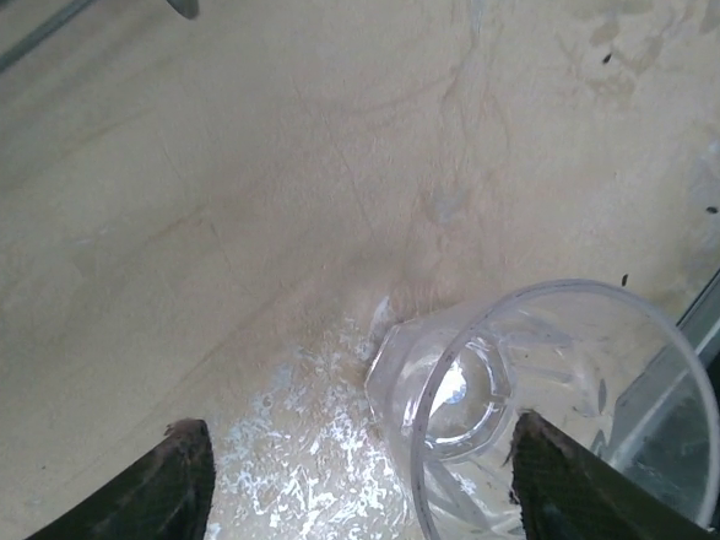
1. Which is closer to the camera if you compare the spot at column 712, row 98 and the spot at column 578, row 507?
the spot at column 578, row 507
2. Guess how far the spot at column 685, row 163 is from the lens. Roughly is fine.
23 centimetres
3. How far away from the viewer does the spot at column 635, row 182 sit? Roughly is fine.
23 centimetres
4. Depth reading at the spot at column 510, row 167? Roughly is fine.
21 centimetres
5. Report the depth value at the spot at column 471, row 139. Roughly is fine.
21 centimetres
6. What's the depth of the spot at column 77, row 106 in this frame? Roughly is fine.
18 centimetres
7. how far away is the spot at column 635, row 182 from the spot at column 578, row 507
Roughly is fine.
20 centimetres
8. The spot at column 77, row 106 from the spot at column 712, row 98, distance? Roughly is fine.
29 centimetres
